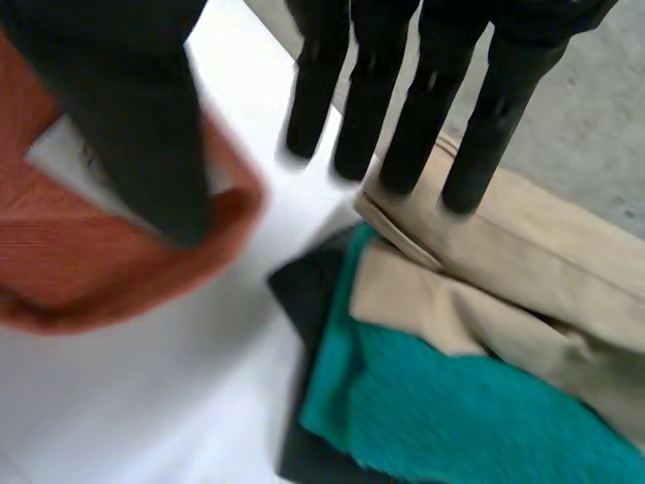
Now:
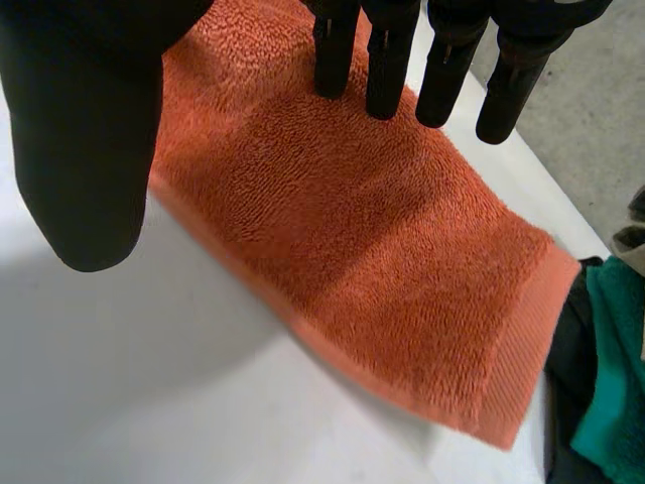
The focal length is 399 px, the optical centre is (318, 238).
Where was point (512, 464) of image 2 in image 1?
[232, 457]
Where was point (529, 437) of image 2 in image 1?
[264, 419]
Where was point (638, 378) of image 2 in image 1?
[358, 336]
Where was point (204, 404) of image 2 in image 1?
out of view
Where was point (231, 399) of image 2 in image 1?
out of view
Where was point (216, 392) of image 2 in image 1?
out of view
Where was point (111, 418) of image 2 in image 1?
out of view
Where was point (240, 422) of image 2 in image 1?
out of view
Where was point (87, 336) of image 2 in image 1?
out of view
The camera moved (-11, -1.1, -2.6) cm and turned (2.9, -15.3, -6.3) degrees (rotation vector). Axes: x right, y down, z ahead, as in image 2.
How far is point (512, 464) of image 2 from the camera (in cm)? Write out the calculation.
Same point in image 1: (232, 457)
Lens distortion: small
With the camera's turn undone = (232, 457) rotated by (-2.9, 15.3, 6.3) degrees = (314, 472)
Parallax in x = 314 - 512 = -198 px
Pixels from centre = 314 - 318 = -4 px
Depth = (focal length · move right - pixels from centre · move ahead) / parallax = (399 · (-11) - (-4) · (-2.6)) / (-198) = (-4389 - 10.4) / (-198) = -4399.4 / (-198) = 22.2 cm
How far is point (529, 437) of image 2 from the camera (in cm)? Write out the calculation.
Same point in image 1: (264, 419)
Lens distortion: small
With the camera's turn undone = (264, 419) rotated by (-2.9, 15.3, 6.3) degrees = (350, 441)
Parallax in x = 350 - 529 = -179 px
Pixels from centre = 350 - 318 = 32 px
Depth = (focal length · move right - pixels from centre · move ahead) / parallax = (399 · (-11) - 32 · (-2.6)) / (-179) = (-4389 - (-83.2)) / (-179) = -4305.8 / (-179) = 24.1 cm
